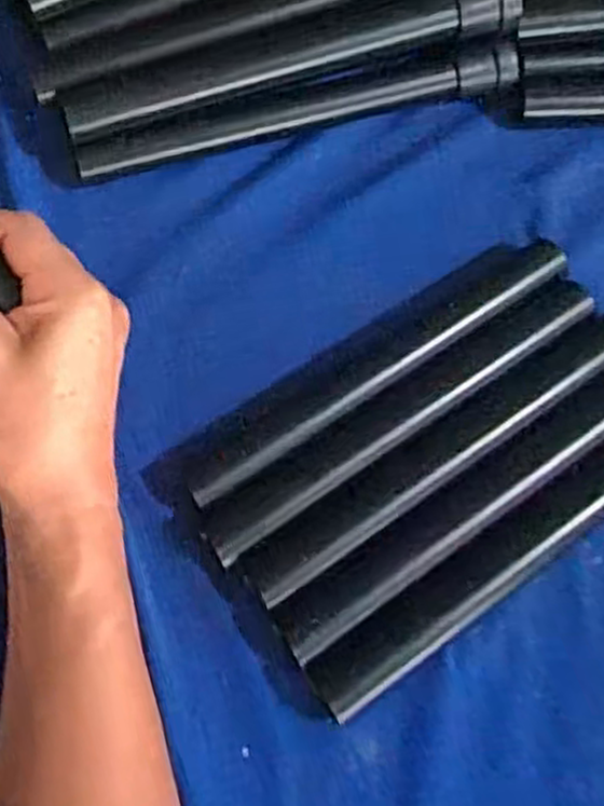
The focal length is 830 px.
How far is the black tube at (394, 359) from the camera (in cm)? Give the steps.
Edge pixels: (187, 486), (551, 244)
Actual span ~ 21.3 cm
Apparent span = sqrt((551 - 187)**2 + (486 - 244)**2) = 437 px
Depth = focal length * actual span / apparent span = 830 * 21.3 / 437 = 40.5 cm
